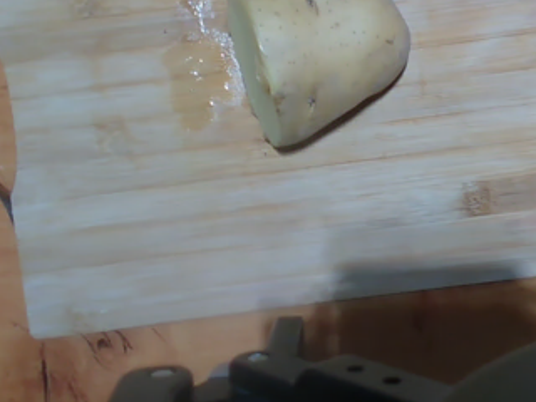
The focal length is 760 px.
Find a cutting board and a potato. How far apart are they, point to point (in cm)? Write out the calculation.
Cutting board: pixel (461, 188), depth: about 41.2 cm
Potato: pixel (319, 32), depth: about 35.2 cm
Gap across the image: about 10.8 cm
Depth gap = 41.2 - 35.2 = 6.0 cm
Straight-line distance = sqrt(gap across the image^2 + depth gap^2) = sqrt(10.8^2 + 6.0^2) = 12.4 cm
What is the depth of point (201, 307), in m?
0.416
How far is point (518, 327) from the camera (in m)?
0.427
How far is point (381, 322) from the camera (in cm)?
42.7
